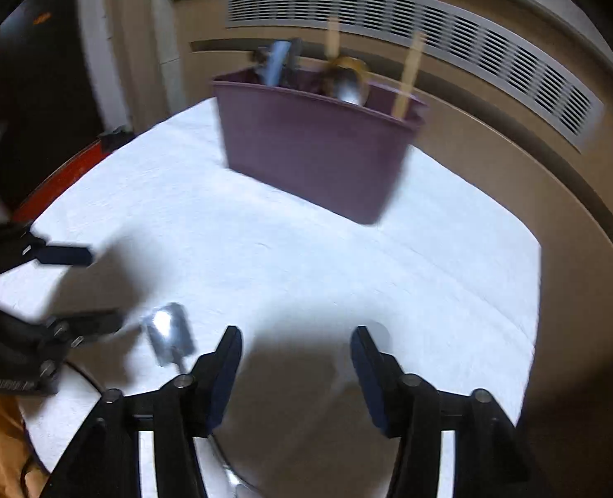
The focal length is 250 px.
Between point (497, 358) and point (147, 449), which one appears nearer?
point (147, 449)

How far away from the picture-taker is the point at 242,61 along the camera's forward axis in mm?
373

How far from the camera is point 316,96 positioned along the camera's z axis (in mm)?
161

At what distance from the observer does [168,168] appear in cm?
25.4

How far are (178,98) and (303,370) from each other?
692mm

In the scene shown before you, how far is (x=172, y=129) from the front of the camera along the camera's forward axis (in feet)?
1.031

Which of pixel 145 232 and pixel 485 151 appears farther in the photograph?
pixel 485 151

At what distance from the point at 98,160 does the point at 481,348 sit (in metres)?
1.870

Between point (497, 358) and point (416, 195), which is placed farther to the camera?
point (416, 195)

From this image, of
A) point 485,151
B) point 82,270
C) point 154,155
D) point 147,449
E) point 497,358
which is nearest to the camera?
point 147,449

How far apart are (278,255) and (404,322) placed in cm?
10.5

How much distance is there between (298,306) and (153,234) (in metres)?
0.143

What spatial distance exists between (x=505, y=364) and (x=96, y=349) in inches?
12.37

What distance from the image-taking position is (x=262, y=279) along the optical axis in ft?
0.582

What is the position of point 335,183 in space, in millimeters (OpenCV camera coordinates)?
(25, -56, 212)

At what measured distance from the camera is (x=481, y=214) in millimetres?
239

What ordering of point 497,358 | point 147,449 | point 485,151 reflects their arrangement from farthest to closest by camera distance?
point 485,151
point 497,358
point 147,449

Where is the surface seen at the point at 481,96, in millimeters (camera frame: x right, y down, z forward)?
(208, -184, 207)

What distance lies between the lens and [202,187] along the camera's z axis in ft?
0.768

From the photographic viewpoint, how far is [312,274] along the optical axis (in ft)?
0.600

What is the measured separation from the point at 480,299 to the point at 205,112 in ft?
1.453

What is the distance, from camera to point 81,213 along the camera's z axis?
0.685 feet

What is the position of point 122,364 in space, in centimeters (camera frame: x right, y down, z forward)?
(-12.5, 7.7, 12.6)
